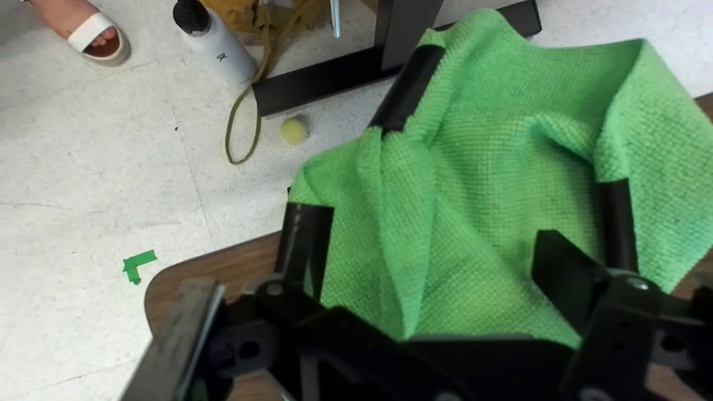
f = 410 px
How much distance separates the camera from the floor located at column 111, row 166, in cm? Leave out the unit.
88.1
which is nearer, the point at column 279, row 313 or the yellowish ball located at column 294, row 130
point at column 279, row 313
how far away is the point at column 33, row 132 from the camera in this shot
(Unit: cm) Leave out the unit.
88.2
